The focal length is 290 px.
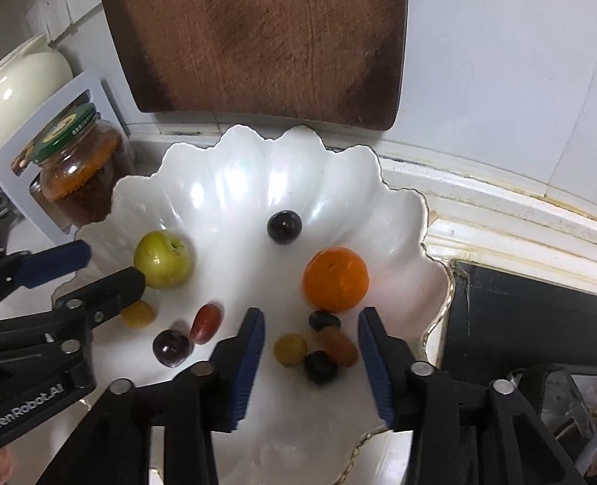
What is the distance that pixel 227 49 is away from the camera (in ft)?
0.57

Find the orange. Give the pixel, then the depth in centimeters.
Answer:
[336, 279], 18.2 centimeters

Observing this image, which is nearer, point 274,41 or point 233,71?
point 274,41

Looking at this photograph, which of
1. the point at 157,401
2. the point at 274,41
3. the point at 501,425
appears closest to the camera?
the point at 501,425

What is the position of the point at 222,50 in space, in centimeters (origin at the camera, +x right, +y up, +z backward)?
(-5.9, 14.4, -17.5)

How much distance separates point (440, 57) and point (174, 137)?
305 millimetres

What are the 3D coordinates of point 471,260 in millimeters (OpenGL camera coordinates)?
(151, -16, -216)

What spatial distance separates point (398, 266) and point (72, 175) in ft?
0.92

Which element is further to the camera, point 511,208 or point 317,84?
point 511,208

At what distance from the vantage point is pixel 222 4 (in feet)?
0.47

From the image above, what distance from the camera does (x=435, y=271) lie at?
149 millimetres

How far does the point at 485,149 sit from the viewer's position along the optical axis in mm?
191

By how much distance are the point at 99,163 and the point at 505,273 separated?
1.226 feet

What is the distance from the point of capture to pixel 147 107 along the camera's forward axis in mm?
251

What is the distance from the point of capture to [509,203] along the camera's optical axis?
204mm

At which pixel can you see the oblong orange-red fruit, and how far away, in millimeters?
(337, 346), 170 millimeters

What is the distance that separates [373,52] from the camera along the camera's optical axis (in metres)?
0.14

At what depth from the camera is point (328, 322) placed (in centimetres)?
18.2

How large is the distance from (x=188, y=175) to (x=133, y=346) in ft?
0.53
